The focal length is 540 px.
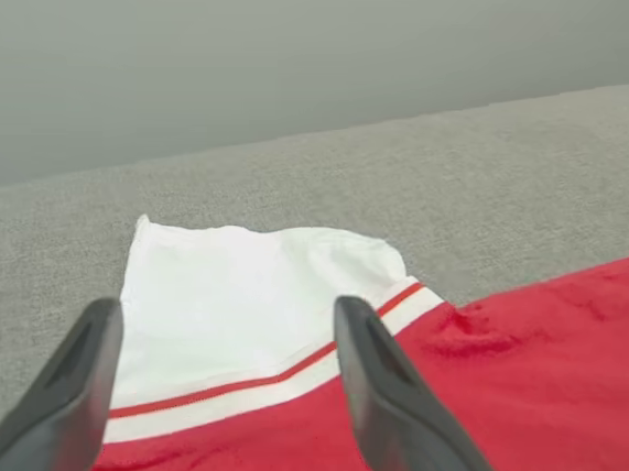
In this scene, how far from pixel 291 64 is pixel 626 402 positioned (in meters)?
0.464

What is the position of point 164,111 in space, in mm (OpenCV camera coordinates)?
(-162, -136, 577)

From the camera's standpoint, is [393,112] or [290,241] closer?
[290,241]

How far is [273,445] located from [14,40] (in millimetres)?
465

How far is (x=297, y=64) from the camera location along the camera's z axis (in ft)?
1.969

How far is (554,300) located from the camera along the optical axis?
0.274m

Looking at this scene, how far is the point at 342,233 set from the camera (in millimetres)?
283

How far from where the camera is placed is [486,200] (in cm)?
34.5

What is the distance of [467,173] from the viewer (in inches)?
14.62

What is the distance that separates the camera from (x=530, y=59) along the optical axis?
0.710 meters

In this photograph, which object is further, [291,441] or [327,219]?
[327,219]

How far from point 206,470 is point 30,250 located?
160 millimetres

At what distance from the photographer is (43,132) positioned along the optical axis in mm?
540

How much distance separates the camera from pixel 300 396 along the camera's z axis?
215 millimetres

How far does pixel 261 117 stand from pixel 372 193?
319 millimetres

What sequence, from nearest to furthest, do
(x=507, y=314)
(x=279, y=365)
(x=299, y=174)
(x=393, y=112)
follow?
(x=279, y=365) → (x=507, y=314) → (x=299, y=174) → (x=393, y=112)

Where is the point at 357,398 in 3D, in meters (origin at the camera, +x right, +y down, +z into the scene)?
(0.007, 0.028, 0.092)

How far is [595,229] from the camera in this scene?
0.334m

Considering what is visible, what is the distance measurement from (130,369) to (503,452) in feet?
0.483

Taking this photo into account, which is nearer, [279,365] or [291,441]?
[291,441]

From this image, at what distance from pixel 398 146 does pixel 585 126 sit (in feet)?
0.490

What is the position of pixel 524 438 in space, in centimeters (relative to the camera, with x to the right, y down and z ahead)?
(8.0, 7.8, 21.9)

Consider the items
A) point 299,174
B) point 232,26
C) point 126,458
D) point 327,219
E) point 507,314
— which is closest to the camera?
point 126,458
